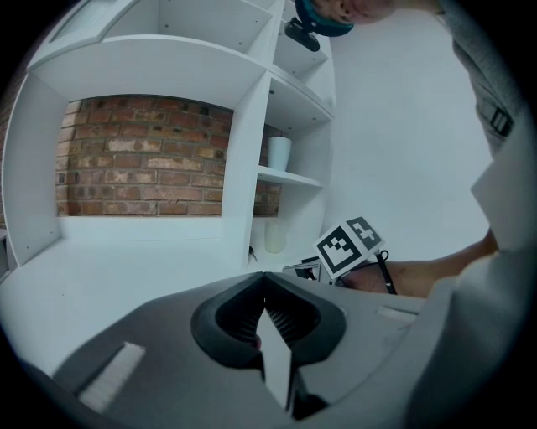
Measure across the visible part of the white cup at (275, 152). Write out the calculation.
Physical size ≈ 7.1 cm
Endpoints: (268, 152), (290, 154)
Size in the image = √((290 − 268)² + (154 − 152)²) = 22 px
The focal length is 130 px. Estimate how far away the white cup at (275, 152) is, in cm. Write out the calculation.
Depth = focal length × physical size ÷ size in the image = 130 × 7.1 ÷ 22 = 42.0 cm
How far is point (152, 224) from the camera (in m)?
0.342
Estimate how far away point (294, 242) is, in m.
0.499
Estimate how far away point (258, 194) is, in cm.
64.4
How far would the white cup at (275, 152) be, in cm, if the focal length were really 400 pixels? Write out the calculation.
Depth = focal length × physical size ÷ size in the image = 400 × 7.1 ÷ 22 = 129.1 cm
